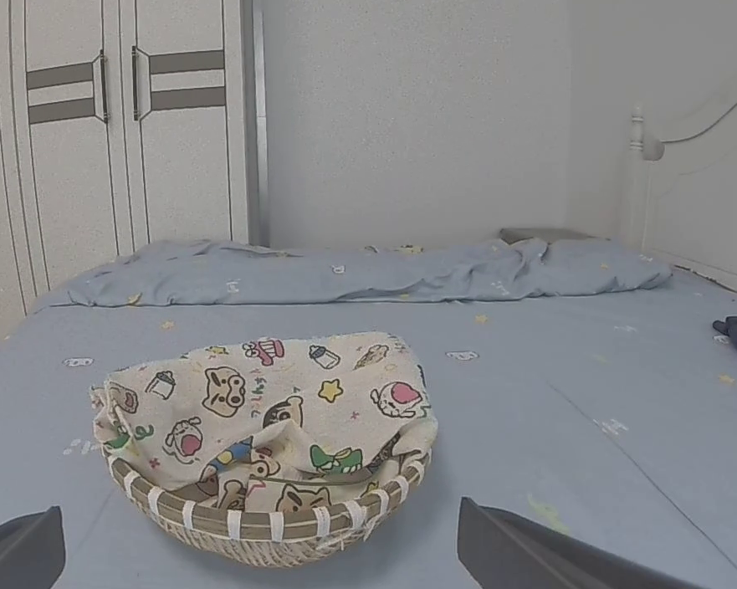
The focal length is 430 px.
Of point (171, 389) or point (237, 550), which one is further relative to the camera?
point (171, 389)

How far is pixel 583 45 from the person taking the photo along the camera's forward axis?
190.4cm

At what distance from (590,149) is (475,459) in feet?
6.665

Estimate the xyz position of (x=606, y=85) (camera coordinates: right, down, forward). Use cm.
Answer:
(111.9, -92.8, 181.8)

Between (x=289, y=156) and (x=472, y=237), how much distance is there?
0.956 metres

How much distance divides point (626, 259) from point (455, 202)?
100.2cm

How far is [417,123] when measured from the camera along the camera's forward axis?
6.424 ft

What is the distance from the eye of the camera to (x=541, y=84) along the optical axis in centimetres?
204.3

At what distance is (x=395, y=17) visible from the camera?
179.2 cm

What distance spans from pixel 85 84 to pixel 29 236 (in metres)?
0.575

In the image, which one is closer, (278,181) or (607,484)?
(607,484)

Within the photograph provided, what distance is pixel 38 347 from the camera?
618 mm

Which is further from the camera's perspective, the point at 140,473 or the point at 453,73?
the point at 453,73

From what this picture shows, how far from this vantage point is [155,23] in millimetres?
1135

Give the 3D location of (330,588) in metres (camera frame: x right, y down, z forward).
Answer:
(-0.019, 0.214, 0.280)

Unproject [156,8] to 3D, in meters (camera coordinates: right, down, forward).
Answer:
(-0.633, -0.933, 1.122)

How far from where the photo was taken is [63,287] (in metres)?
0.879

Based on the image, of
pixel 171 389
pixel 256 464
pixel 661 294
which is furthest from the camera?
pixel 661 294

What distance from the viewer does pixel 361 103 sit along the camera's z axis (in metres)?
1.867

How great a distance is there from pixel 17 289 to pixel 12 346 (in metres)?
0.918

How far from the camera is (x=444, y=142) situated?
201.5cm

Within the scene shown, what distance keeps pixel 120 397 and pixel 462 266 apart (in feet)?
2.894

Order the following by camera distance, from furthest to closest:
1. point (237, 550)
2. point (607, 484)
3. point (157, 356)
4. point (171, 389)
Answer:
point (157, 356)
point (607, 484)
point (171, 389)
point (237, 550)
